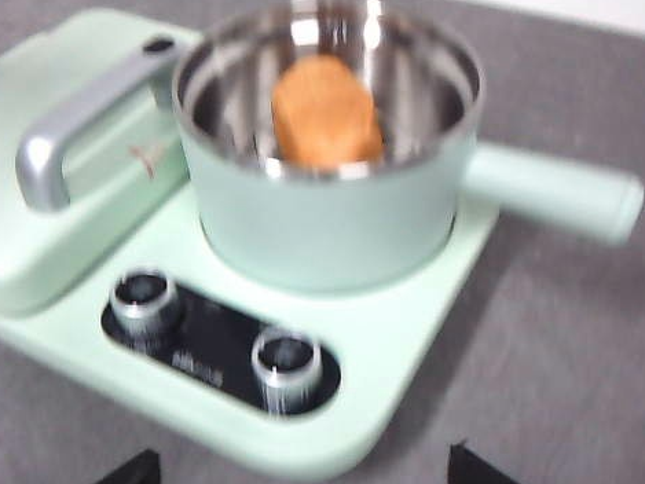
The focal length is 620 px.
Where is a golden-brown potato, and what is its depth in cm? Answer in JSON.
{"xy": [323, 113], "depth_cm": 30.4}
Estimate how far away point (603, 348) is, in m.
0.374
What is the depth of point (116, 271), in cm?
35.0
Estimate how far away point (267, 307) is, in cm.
33.2
